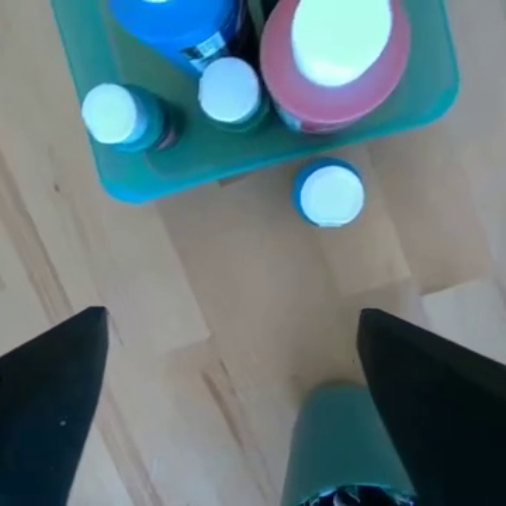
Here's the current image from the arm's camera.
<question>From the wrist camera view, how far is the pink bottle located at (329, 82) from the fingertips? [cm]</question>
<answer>The pink bottle located at (329, 82) is 8.4 cm away.</answer>
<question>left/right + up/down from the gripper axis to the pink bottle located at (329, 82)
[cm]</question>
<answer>The sideways and vertical offset from the gripper's axis to the pink bottle located at (329, 82) is 3.2 cm right and 5.5 cm up.</answer>
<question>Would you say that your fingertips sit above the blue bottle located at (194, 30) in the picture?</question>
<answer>No.</answer>
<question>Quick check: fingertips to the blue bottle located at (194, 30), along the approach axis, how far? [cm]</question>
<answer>I'd say 8.7 cm.</answer>
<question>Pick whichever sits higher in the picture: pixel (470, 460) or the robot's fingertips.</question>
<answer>In the picture, the robot's fingertips appear higher than pixel (470, 460).</answer>
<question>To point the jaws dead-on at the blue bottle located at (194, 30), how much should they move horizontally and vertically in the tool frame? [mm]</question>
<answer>To center the blue bottle located at (194, 30) on the tool axis, the gripper moves 11 mm left and 72 mm up.</answer>
